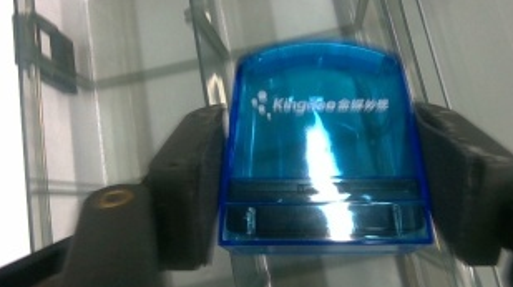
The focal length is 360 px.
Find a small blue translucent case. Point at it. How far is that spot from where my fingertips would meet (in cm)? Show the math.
Where the fingertips would meet: pixel (320, 160), depth ≈ 11.2 cm
Small blue translucent case: pixel (324, 193), depth ≈ 8.7 cm
Ahead = object depth - fingertip depth = 8.7 - 11.2 = -2.5 cm
Right of the fingertips ≈ -0.1 cm
Down from the fingertips ≈ 0.6 cm
Distance = √(ahead² + right² + down²) = √((-2.5)² + (-0.1)² + 0.6²) = 2.6 cm
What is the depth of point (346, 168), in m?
0.089
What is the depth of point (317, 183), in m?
0.088
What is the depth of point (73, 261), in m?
0.056
